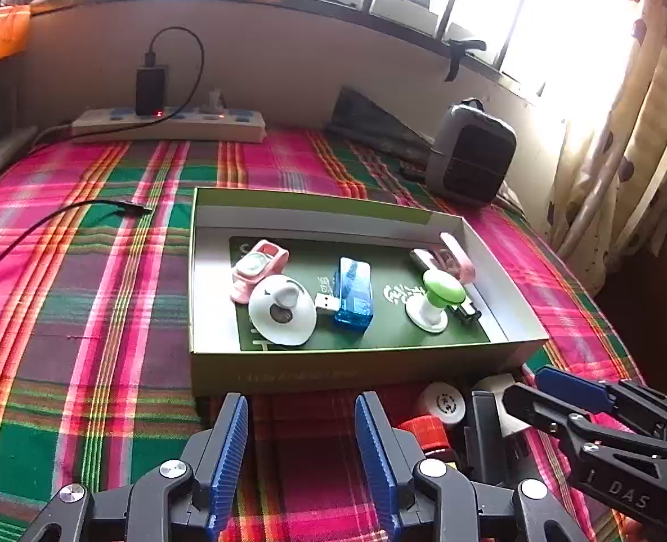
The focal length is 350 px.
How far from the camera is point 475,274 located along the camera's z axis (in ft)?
0.985

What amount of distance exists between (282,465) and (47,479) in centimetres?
11.2

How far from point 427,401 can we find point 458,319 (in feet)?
0.344

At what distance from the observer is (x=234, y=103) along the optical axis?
483 millimetres

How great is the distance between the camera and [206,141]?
1.312 feet

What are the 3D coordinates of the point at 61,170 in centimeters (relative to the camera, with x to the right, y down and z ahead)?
(-28.2, -11.9, 27.5)

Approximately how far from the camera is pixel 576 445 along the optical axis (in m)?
0.112

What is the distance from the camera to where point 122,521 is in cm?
5.2

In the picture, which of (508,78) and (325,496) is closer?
(325,496)

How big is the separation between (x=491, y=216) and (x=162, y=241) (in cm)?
44.4

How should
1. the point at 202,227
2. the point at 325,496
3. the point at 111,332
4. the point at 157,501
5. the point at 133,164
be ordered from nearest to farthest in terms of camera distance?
the point at 157,501 → the point at 325,496 → the point at 111,332 → the point at 202,227 → the point at 133,164

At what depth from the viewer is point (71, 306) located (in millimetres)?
164

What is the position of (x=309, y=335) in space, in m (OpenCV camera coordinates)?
(-0.013, 0.036, 0.192)

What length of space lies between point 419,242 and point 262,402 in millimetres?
220

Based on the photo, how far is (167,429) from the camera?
0.437 feet

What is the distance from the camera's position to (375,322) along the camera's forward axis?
0.226 meters

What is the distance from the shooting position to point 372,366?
0.551ft

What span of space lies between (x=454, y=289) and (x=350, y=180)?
225 millimetres

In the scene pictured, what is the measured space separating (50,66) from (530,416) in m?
0.687

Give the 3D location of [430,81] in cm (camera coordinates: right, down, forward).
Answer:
(17.5, -33.3, 52.7)

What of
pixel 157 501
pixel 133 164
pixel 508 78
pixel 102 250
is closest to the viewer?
pixel 157 501

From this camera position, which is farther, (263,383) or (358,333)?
(358,333)

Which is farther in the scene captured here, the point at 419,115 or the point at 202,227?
the point at 419,115
